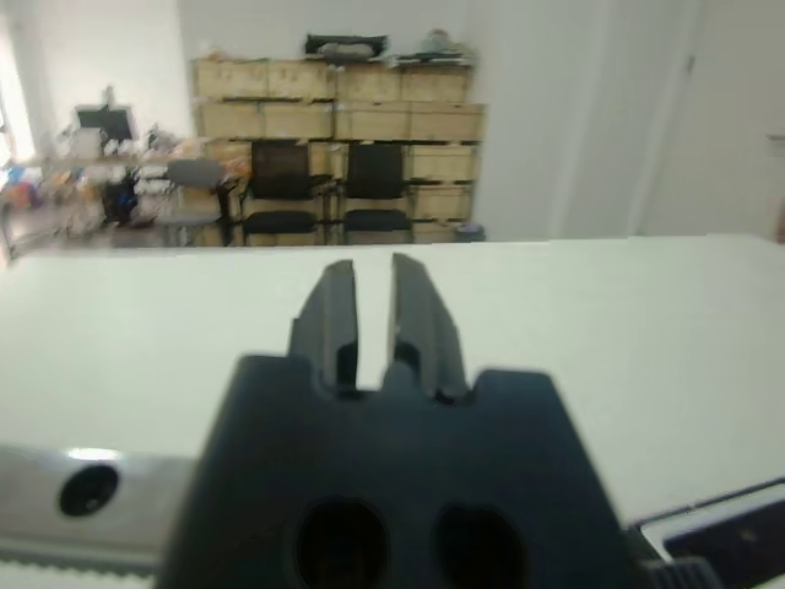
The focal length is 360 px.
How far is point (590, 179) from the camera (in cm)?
223.7
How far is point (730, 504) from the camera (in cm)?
16.6
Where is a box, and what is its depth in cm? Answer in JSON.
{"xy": [437, 122], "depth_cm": 241.4}
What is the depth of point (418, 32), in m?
2.402
